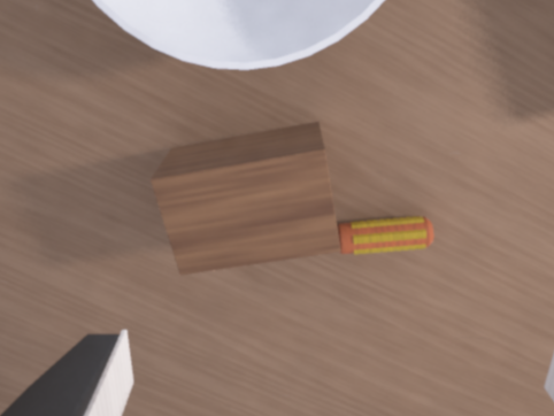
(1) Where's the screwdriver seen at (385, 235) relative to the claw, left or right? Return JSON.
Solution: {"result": "right"}
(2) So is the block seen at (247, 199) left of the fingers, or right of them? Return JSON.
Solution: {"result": "left"}
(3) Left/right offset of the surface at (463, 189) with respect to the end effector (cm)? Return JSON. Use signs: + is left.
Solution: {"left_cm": -9.9}
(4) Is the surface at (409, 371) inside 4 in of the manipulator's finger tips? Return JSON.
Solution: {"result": false}
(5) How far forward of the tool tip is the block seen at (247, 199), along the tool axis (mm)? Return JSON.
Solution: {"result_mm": 138}
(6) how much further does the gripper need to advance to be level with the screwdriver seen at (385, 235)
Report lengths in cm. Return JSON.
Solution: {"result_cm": 16.8}
